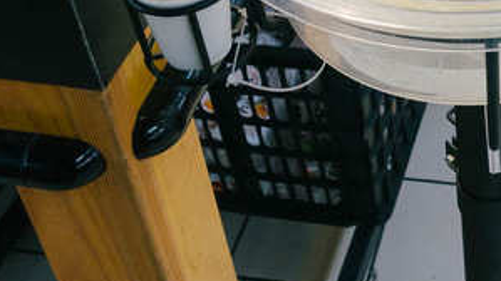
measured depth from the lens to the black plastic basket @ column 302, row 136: 143.2 centimeters
